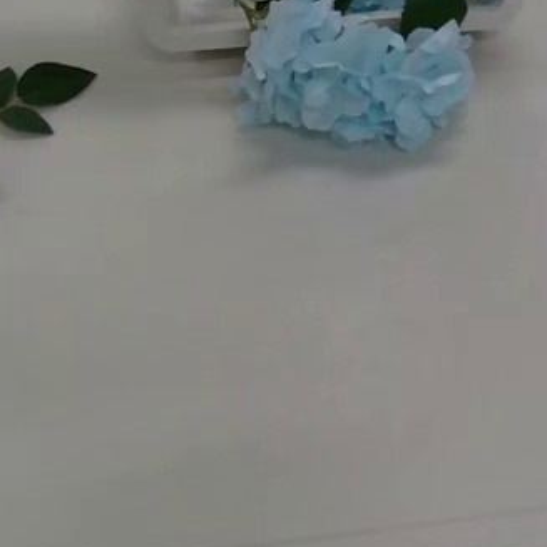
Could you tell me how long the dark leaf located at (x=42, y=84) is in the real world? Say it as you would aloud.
Six centimetres.

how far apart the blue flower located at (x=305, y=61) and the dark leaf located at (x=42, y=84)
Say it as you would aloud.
Twenty-seven centimetres.

